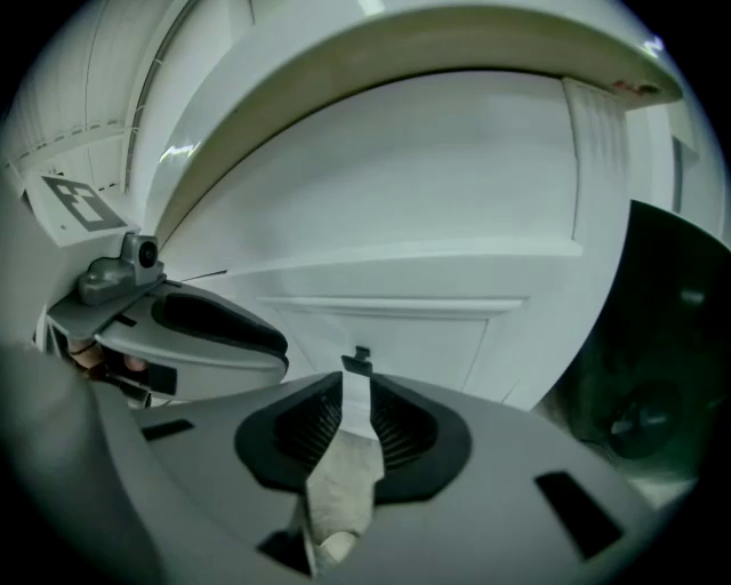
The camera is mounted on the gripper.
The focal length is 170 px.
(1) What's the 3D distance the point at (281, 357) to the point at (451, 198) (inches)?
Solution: 5.2
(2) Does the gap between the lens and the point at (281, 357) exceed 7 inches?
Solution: no
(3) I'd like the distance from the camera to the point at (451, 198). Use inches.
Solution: 3.0
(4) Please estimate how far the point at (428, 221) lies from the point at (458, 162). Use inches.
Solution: 1.3
